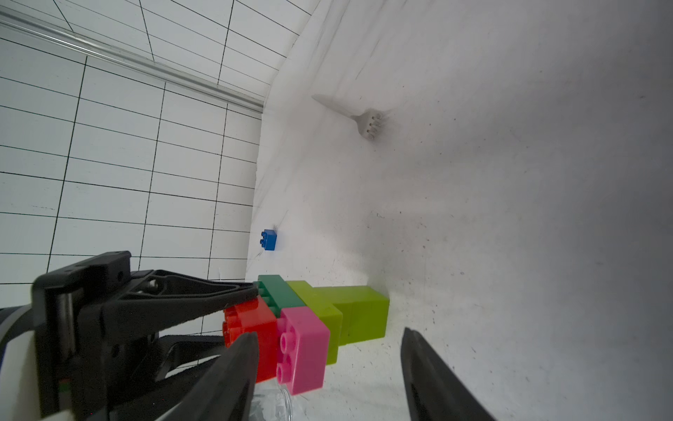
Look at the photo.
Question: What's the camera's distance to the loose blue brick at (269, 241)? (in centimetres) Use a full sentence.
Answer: The distance from the camera to the loose blue brick at (269, 241) is 46.4cm.

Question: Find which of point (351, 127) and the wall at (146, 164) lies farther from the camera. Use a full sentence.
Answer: Ranking point (351, 127) and the wall at (146, 164) by depth, the farther comes out as the wall at (146, 164).

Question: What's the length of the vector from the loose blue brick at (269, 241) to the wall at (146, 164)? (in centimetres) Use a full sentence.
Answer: A string stretched from the loose blue brick at (269, 241) to the wall at (146, 164) would measure 44.5cm.

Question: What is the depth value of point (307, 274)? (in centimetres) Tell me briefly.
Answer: The camera is separated from point (307, 274) by 33.9cm.

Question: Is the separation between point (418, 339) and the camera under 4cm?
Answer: no

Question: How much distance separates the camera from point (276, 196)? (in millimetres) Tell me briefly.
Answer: The distance from the camera to point (276, 196) is 507mm.

